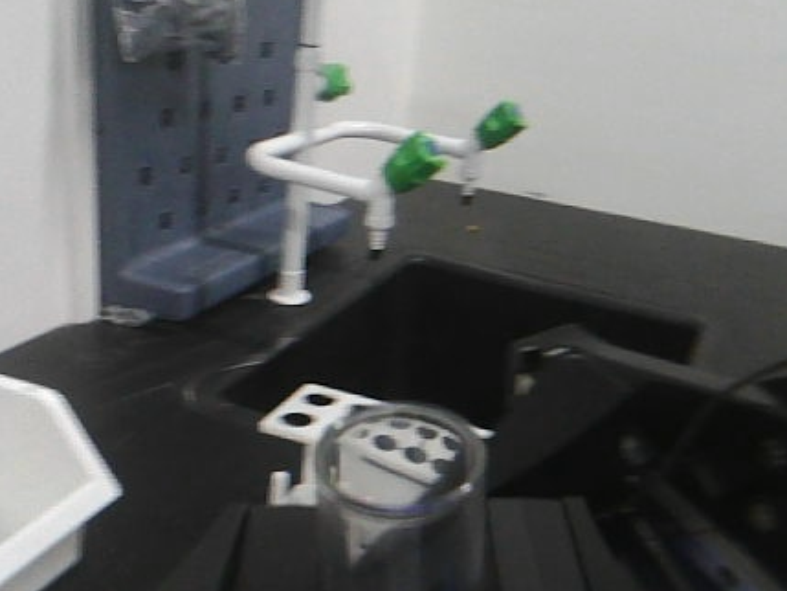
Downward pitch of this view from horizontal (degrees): 22
